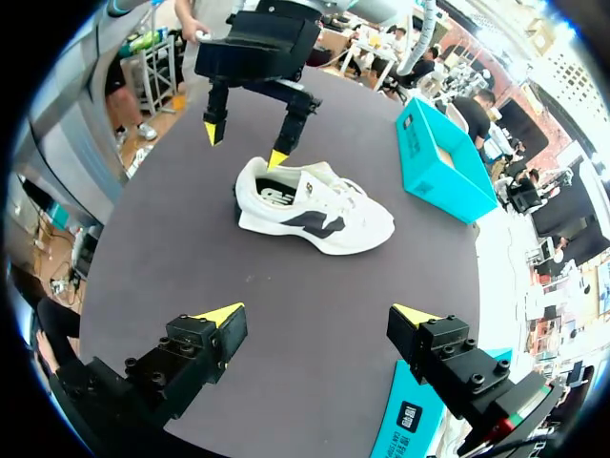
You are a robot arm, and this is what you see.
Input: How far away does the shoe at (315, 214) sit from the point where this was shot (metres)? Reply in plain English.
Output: The distance from the camera to the shoe at (315, 214) is 0.288 metres.
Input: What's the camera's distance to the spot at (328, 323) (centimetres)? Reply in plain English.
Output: The distance between the lens and the spot at (328, 323) is 31.2 centimetres.
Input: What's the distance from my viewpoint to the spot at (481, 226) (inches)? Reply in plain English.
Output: The distance between the lens and the spot at (481, 226) is 49.6 inches.
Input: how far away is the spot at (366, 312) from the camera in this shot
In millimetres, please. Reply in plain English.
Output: The camera is separated from the spot at (366, 312) by 339 millimetres.
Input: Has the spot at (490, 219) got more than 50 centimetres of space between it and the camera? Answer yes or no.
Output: Yes.
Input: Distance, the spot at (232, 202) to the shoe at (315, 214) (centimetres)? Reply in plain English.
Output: The real-world distance between the spot at (232, 202) and the shoe at (315, 214) is approximately 16.6 centimetres.
